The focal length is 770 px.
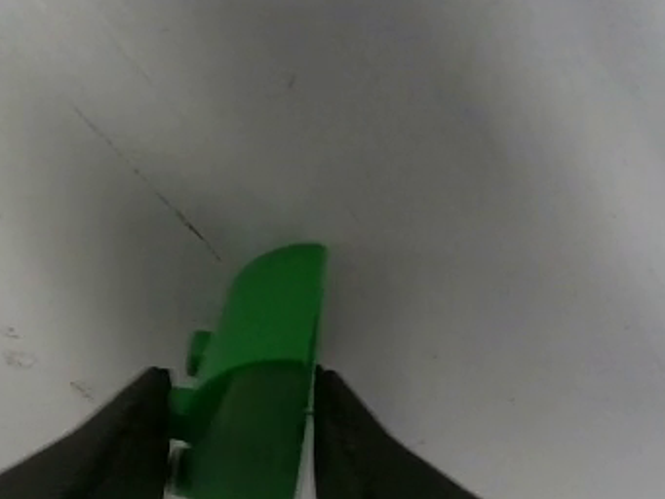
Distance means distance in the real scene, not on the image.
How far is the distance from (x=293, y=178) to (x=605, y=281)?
0.190 ft

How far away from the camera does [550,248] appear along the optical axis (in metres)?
0.135

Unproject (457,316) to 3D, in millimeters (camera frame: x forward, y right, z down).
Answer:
(145, 23, 13)

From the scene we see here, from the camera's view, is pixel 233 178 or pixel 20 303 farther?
pixel 20 303

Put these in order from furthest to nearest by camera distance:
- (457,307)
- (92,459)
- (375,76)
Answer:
1. (457,307)
2. (375,76)
3. (92,459)

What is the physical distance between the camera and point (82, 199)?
0.451 feet

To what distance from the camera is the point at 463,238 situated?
0.445ft

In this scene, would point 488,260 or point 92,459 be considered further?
point 488,260

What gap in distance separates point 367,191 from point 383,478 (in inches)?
2.21

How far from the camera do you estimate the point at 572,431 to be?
0.159 meters

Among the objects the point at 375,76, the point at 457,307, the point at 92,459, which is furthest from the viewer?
the point at 457,307

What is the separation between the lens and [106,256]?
0.473 feet

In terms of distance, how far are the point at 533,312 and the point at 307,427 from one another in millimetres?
47

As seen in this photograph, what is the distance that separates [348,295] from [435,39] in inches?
1.96

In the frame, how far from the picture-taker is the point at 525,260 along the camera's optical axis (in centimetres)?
13.7

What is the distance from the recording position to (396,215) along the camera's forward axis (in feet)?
0.440

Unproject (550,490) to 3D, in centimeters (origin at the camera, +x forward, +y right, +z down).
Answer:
(17.0, 4.8, 5.3)

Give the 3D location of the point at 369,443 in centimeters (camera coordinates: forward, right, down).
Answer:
(10.3, 0.5, 2.6)

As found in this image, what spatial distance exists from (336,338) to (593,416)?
5.5 centimetres

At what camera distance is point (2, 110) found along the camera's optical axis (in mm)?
129

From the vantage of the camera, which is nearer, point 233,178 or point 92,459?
point 92,459

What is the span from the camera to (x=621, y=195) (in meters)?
0.129
